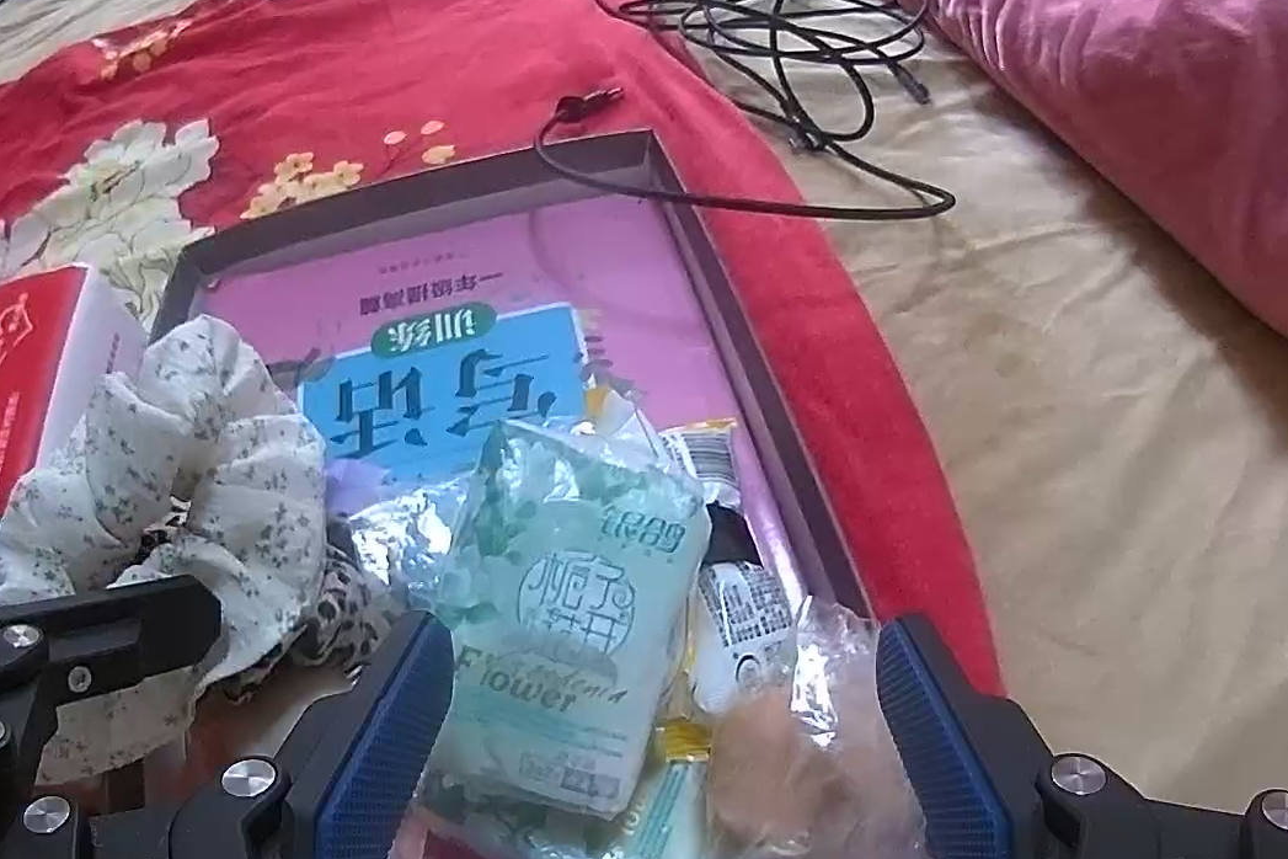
From the camera's viewpoint, the farther of the pale green tissue pack and the pink quilt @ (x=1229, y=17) is the pink quilt.
Edge to edge, the pale green tissue pack spans 53 millimetres.
